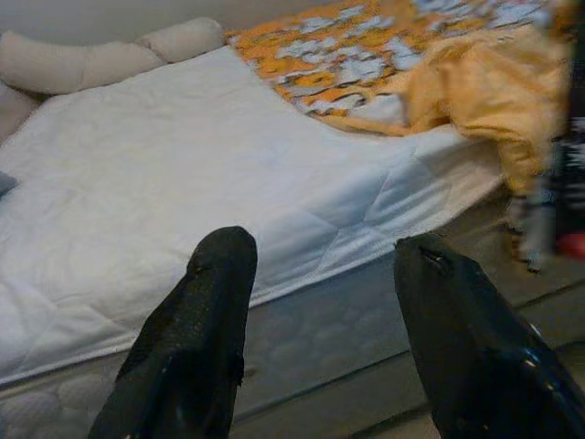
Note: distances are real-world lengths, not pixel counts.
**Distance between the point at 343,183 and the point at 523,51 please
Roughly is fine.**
340mm

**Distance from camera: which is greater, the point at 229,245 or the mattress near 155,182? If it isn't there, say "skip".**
the mattress near 155,182

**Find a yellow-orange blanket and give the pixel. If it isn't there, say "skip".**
456,74

